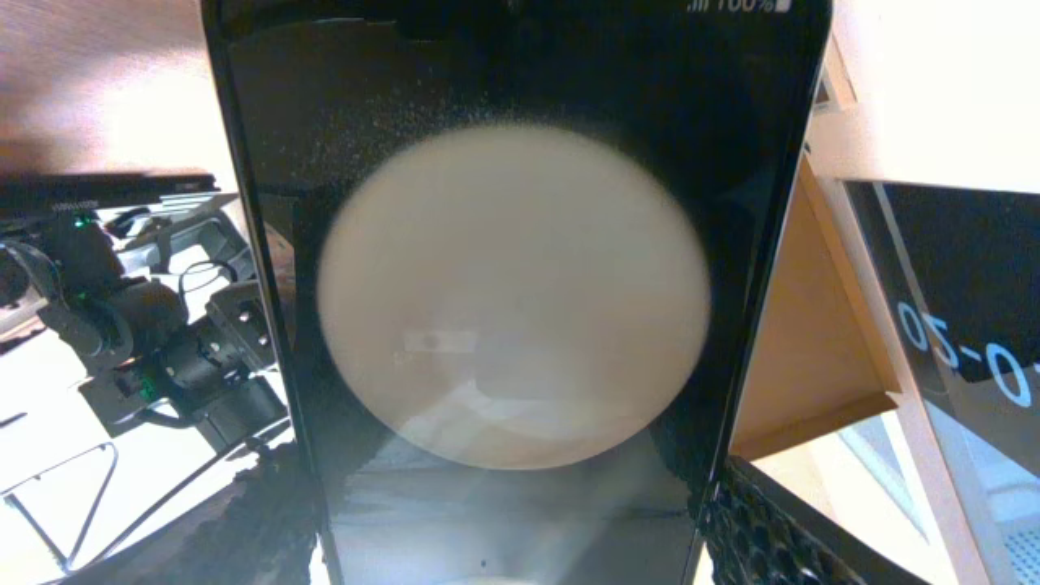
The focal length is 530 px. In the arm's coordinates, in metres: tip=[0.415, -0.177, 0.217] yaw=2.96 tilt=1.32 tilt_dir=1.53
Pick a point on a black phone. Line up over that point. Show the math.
Black phone: pixel (673, 82)
Where the gripper would land: (515, 480)
Gap right in the image ≈ 0.048 m
Gap up in the image ≈ 0.019 m
Image right, in the arm's axes = (cos(yaw), sin(yaw)) = (cos(2.96), sin(2.96)) = (-0.984, 0.181)
Image up, in the arm's axes = (-sin(yaw), cos(yaw)) = (-0.181, -0.984)
Move = gap right * image right + gap up * image up = 0.048 * (-0.984, 0.181) + 0.019 * (-0.181, -0.984) = (-0.051, -0.010) m
New position = tip + move = (0.415, -0.177) + (-0.051, -0.010) = (0.364, -0.187) m
Distance to move = sqrt((-0.051)^2 + (-0.010)^2) = 0.052 m
Already lined up (within 0.02 m)? 0.052 >= 0.02, so no
